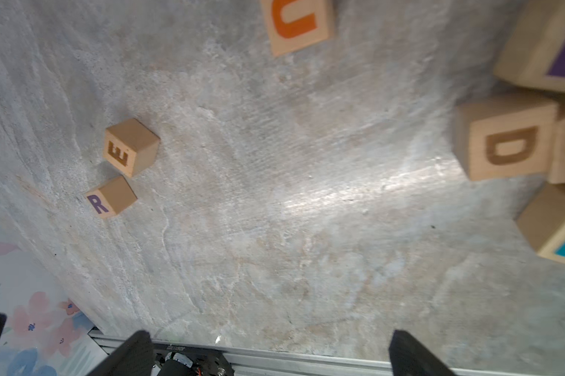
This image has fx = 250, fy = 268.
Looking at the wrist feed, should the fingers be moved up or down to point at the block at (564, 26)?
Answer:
up
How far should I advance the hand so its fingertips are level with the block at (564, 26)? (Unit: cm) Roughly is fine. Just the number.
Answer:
5
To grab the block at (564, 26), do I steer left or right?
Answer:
right
